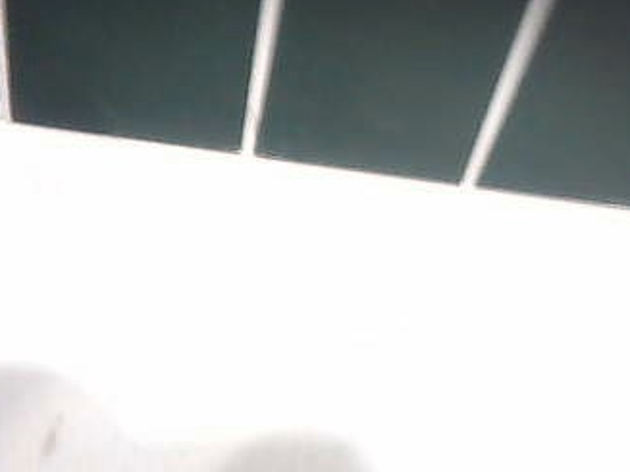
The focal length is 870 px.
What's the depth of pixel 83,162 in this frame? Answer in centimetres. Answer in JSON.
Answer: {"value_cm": 28.6}
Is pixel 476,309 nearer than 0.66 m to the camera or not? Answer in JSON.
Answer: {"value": true}
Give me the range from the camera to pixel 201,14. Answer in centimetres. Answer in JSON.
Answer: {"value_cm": 25.6}
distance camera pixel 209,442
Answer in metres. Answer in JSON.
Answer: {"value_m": 0.281}
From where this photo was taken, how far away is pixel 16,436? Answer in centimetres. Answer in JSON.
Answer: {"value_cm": 27.2}
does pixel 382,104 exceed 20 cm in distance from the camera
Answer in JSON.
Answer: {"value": true}
